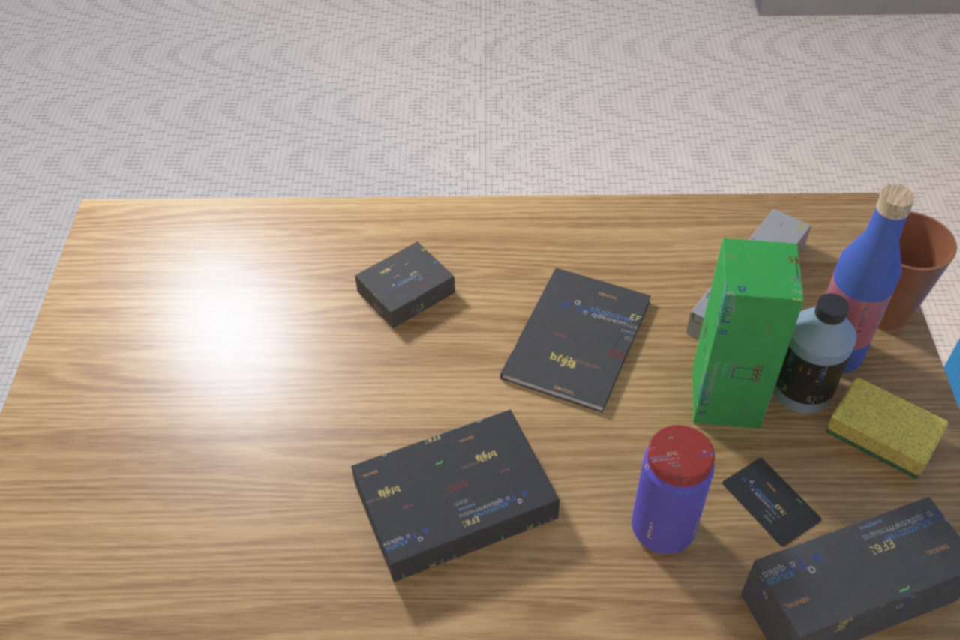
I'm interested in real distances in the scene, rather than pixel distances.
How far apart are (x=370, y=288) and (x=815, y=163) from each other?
5.816 ft

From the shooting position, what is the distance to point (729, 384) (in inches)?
39.39

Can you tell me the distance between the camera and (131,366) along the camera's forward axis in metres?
1.117

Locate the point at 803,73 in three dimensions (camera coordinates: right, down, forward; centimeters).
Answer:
(90.4, -69.0, 283.1)

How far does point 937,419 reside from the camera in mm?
1019

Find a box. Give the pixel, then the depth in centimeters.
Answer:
(405, 284), 115.1 centimeters

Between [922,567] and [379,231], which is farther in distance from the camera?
[379,231]

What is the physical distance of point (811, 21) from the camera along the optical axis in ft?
9.826

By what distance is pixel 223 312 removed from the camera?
116.6 cm

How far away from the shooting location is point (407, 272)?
1163 millimetres

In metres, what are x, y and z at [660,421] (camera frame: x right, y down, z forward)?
(0.188, 0.106, 1.058)

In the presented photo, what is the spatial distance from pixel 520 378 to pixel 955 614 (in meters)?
0.468

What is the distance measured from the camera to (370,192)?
2534 millimetres

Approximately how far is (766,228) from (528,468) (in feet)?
1.428

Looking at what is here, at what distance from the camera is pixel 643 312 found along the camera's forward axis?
1143 millimetres

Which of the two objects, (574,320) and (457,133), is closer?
(574,320)

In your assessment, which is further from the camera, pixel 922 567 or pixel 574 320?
pixel 574 320

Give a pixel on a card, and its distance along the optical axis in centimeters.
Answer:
[772, 501], 99.3 centimeters

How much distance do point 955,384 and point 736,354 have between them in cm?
74.3
